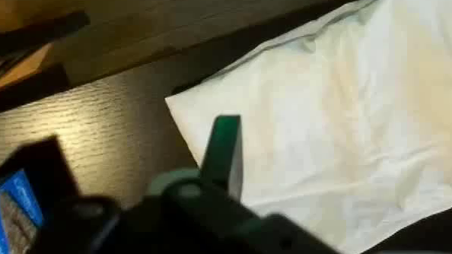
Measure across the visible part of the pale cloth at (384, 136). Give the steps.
Real span ≈ 24.7 cm
Edge pixels: (326, 15), (423, 217)
Apparent span = √((423 - 326)² + (217 - 15)²) = 224 px
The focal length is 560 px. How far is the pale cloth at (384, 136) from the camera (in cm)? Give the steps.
Depth = focal length × real span / apparent span = 560 × 24.7 / 224 = 61.8 cm
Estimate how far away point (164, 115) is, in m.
0.595
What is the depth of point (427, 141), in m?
0.610
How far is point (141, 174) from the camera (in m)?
0.605
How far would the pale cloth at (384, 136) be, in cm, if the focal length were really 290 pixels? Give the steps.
Depth = focal length × real span / apparent span = 290 × 24.7 / 224 = 32.0 cm
